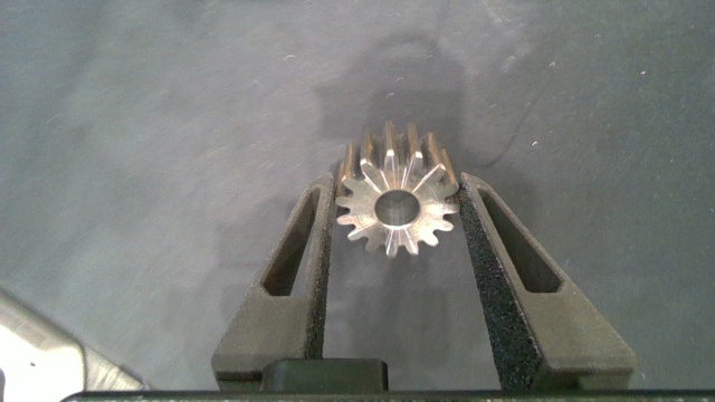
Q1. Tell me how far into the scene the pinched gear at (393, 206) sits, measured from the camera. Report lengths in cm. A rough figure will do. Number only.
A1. 12

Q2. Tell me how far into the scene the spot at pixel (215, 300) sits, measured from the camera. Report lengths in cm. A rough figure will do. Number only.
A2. 19

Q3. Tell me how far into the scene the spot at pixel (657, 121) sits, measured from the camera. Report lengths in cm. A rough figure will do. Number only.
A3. 14

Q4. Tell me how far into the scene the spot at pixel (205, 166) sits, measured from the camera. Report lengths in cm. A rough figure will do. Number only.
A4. 17

